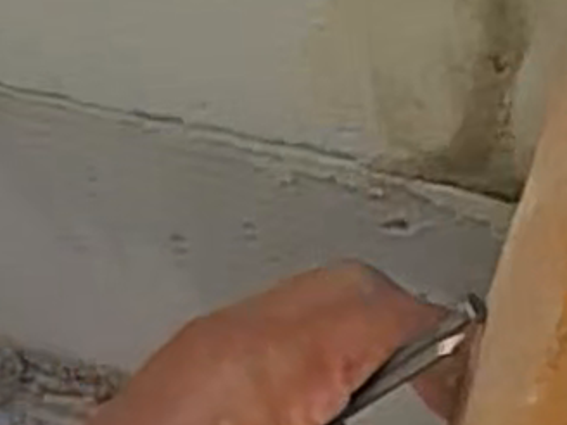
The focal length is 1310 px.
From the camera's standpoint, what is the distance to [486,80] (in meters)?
0.332

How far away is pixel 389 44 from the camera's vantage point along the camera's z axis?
1.090 feet

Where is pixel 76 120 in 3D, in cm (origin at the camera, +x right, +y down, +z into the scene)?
(-6.5, -2.9, 41.1)

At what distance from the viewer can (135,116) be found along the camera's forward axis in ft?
1.315

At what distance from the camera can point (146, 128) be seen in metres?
0.404

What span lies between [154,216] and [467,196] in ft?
0.387

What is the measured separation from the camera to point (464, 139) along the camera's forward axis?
1.167ft

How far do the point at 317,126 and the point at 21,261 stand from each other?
17.2 cm

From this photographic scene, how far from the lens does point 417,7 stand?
1.046ft

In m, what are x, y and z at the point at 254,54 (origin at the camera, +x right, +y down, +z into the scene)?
(-0.008, -0.043, 0.352)

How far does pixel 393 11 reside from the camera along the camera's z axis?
1.056 ft

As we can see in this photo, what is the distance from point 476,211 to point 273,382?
0.110 meters

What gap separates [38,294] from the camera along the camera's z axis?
0.515 meters

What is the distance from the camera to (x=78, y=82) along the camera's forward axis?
1.292 ft

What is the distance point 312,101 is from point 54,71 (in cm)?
8.2

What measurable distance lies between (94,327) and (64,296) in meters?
0.018

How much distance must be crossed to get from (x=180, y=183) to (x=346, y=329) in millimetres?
126

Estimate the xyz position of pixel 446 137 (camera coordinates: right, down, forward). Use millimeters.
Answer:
(45, -21, 357)
